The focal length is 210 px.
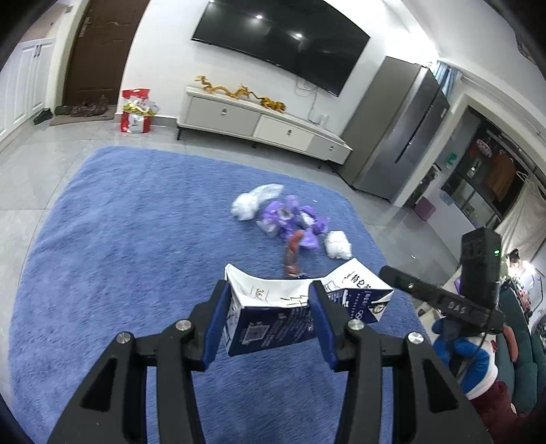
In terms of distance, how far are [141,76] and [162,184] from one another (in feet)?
5.523

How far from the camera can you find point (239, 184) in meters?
0.372

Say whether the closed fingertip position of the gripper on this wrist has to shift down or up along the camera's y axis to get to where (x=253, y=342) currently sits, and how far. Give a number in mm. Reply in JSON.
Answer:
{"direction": "down", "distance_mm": 32}

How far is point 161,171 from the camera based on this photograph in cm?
30.9

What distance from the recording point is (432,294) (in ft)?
0.491

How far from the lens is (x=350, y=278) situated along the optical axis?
14.9 centimetres

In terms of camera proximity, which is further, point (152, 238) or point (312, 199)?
point (312, 199)

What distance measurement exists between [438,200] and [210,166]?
4263 millimetres

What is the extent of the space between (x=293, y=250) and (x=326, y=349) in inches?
7.43

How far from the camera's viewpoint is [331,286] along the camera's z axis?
0.145m

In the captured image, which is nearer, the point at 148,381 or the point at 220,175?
the point at 148,381

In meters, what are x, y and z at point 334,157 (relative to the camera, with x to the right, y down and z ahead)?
(0.724, -0.812, 2.171)

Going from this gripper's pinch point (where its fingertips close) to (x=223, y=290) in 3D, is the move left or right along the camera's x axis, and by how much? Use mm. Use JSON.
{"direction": "left", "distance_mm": 24}

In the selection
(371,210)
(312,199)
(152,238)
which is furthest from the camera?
(371,210)

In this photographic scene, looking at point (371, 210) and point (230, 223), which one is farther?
point (371, 210)

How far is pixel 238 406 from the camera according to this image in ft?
0.431

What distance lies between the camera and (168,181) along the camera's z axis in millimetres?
301

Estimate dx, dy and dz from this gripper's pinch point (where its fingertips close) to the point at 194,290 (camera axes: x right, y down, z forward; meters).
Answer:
(-0.077, 0.027, 0.069)

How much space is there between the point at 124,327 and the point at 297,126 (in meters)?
1.937

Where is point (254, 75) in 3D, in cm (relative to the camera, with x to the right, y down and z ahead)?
(-13.6, -136.0, 147.7)

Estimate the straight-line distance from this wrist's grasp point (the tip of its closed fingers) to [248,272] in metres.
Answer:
0.119

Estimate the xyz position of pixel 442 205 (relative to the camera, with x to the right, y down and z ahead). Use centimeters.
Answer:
(325.1, -46.9, 294.7)

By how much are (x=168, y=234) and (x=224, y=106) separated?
1495 millimetres

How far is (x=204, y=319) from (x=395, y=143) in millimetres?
2451

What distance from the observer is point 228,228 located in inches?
11.17

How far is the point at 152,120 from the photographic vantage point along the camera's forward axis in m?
1.432

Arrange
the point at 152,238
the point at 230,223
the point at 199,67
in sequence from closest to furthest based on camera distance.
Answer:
the point at 152,238 → the point at 230,223 → the point at 199,67
